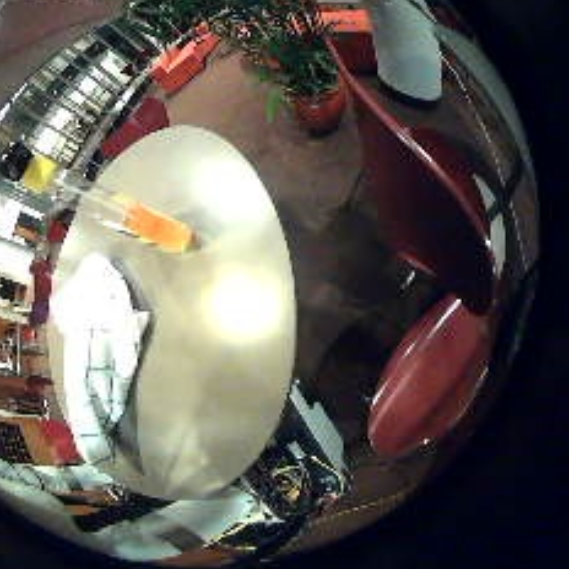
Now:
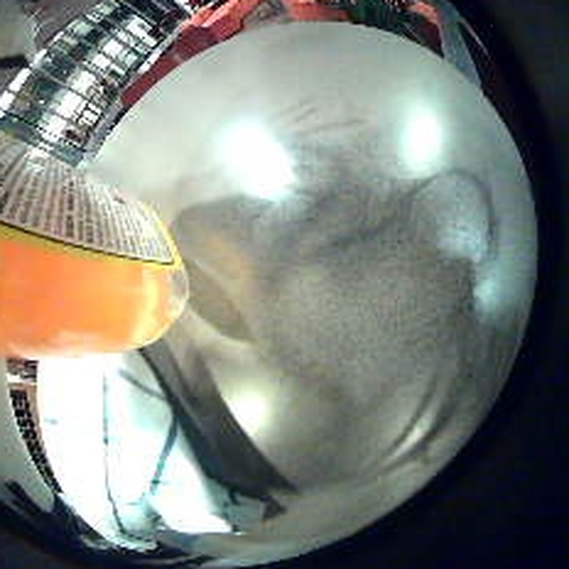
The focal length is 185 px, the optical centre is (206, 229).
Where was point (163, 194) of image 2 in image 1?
[125, 217]
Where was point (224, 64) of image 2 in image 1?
[150, 154]
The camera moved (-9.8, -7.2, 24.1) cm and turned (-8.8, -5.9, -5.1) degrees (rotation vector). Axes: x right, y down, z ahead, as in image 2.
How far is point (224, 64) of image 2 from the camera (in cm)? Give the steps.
Match in image 1: (150, 154)
Lens distortion: too large to triangulate
Depth by eye ≈ 16.9 cm
